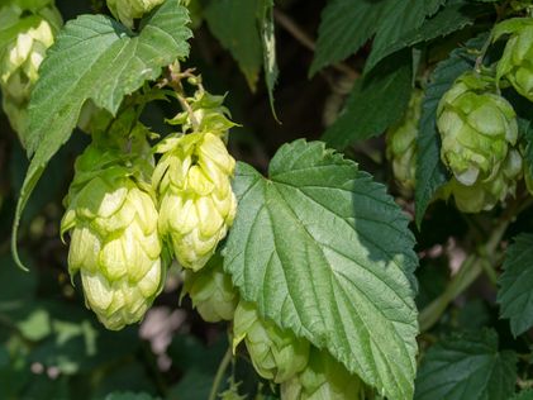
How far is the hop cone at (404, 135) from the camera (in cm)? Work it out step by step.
Endpoints: (414, 89), (405, 195)
True span ≈ 3.2 cm
Span in pixels = √((414 - 405)² + (195 - 89)²) = 106 px
Focal length ≈ 1380 px
Distance from the camera = focal length × true span / span in pixels = 1380 × 3.2 / 106 = 41.7 cm
